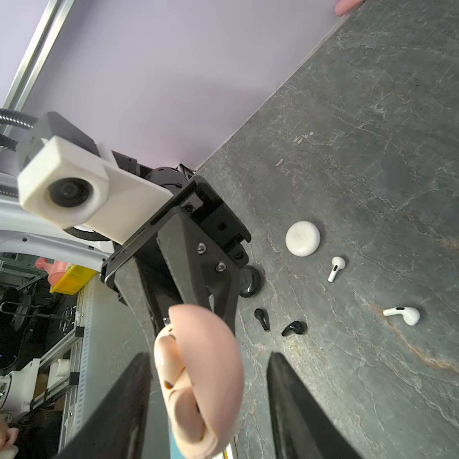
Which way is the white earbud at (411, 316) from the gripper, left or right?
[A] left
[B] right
B
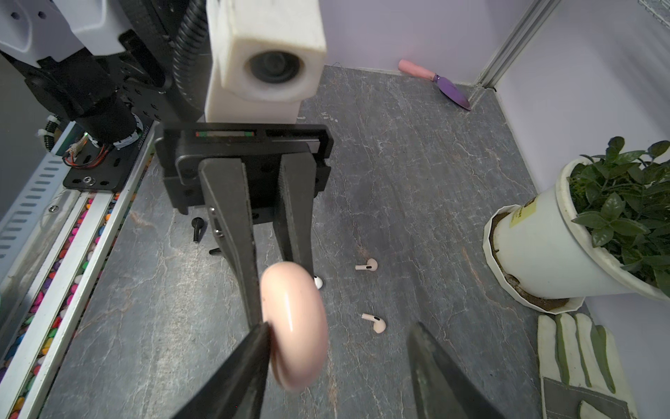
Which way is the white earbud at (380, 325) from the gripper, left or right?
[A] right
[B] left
A
